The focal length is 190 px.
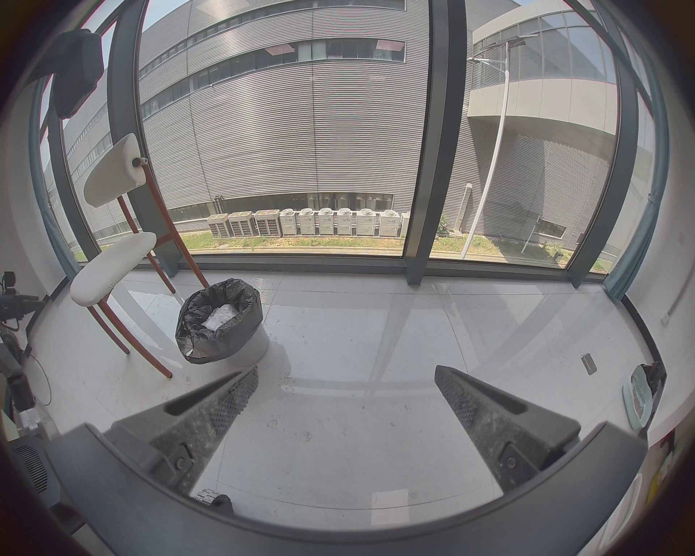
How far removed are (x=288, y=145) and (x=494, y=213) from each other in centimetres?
104.3

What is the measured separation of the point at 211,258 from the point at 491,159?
1580mm

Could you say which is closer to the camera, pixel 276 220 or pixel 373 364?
pixel 373 364

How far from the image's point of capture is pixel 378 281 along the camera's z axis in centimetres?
94.1

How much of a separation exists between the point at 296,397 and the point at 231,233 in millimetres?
910

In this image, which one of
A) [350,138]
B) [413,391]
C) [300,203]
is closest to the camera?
[413,391]

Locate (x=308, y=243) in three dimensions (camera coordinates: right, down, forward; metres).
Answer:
(-0.202, -0.189, 0.982)

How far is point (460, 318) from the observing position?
2.488 feet

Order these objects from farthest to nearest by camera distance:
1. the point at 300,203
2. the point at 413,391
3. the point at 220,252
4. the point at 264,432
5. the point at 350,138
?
the point at 220,252 → the point at 300,203 → the point at 350,138 → the point at 413,391 → the point at 264,432

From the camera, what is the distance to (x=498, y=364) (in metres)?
0.576

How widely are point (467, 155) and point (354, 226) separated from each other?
62.4 cm

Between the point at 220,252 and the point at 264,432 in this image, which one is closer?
the point at 264,432

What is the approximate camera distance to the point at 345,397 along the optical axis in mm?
529

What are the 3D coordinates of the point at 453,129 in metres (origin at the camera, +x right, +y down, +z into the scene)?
(0.356, -0.496, 0.468)

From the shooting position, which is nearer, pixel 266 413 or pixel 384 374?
pixel 266 413

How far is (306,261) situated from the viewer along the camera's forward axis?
0.971m

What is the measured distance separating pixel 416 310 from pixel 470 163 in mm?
706

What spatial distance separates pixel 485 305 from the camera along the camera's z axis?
81.0 centimetres

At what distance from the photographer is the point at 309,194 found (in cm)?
81.3

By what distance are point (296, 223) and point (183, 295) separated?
2.453 ft

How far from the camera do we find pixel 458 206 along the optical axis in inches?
31.37

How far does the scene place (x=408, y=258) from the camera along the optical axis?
3.033ft

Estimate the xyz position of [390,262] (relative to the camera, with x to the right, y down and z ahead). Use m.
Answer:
(0.228, -0.088, 0.973)
